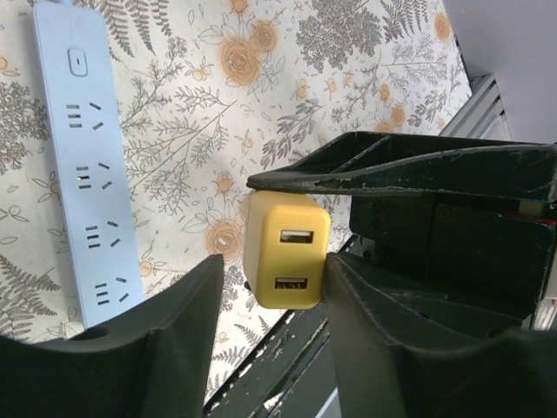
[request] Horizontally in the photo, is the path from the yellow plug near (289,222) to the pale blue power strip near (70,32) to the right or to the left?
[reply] left
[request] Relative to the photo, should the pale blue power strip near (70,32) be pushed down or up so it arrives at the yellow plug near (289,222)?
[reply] down
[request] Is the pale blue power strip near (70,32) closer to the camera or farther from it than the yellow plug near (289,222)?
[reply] farther
